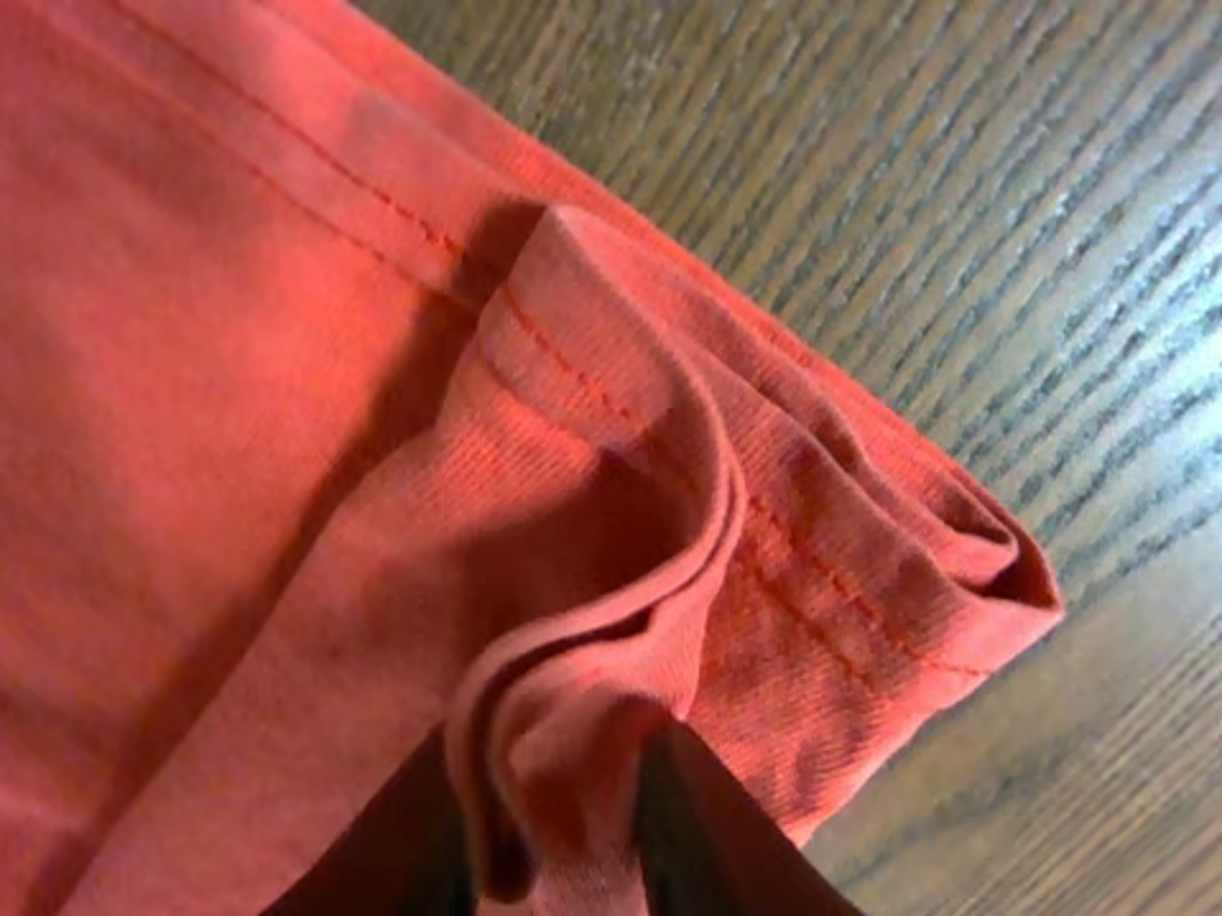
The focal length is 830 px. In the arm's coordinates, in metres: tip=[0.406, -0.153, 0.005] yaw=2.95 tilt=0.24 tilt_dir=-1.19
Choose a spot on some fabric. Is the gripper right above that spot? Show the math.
Fabric: at (292, 455)
Going straight down, the gripper lands at: (557, 760)
Gap right in the picture ~ -0.035 m
Gap up in the picture ~ 0.032 m
Picture right, in the arm's axes = (cos(yaw), sin(yaw)) = (cos(2.95), sin(2.95)) = (-0.982, 0.190)
Picture up, in the arm's axes = (-sin(yaw), cos(yaw)) = (-0.190, -0.982)
Move = gap right * picture right + gap up * picture up = -0.035 * (-0.982, 0.190) + 0.032 * (-0.190, -0.982) = (0.028, -0.038) m
Target = tip + move = (0.406, -0.153) + (0.028, -0.038) = (0.434, -0.191) m
Length of the move = sqrt(0.028**2 + (-0.038)**2) = 0.047 m
Lined up (within 0.02 m)? 0.047 >= 0.02, so no
